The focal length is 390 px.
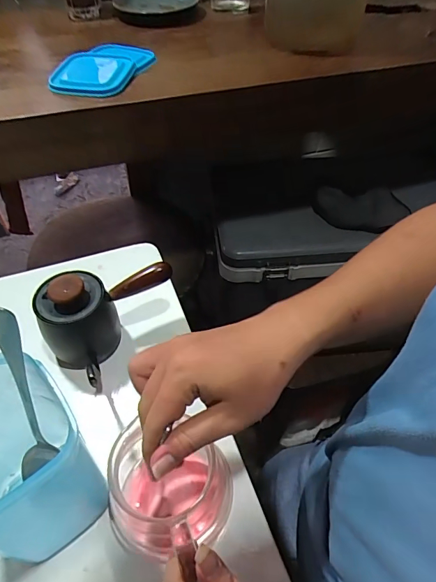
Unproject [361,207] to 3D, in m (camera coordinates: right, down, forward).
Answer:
(0.277, -0.161, 0.763)

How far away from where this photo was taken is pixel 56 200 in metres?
2.138

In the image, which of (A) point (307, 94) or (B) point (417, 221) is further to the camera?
(A) point (307, 94)

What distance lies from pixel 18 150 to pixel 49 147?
0.037 m

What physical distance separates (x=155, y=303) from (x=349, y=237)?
408 mm

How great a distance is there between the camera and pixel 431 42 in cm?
68.3

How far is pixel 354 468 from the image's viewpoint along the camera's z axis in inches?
10.96

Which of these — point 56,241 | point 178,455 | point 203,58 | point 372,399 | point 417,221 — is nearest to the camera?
point 178,455

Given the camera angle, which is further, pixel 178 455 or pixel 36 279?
pixel 36 279

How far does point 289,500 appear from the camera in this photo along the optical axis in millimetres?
520

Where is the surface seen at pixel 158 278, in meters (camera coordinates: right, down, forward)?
(-0.066, -0.014, 0.437)

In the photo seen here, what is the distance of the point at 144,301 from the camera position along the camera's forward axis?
496 mm

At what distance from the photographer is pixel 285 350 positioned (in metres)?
0.269

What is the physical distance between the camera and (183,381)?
252mm

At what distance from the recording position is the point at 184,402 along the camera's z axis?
255 millimetres

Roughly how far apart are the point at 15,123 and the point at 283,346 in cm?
40.0

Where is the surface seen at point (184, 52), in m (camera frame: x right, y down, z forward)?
(-0.048, -0.344, 0.571)

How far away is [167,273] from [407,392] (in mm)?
273

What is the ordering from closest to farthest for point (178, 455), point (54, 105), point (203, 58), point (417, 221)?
point (178, 455), point (417, 221), point (54, 105), point (203, 58)

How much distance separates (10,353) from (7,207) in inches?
38.06

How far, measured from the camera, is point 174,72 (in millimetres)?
546

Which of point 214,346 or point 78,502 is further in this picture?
point 78,502

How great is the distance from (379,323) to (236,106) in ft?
1.129
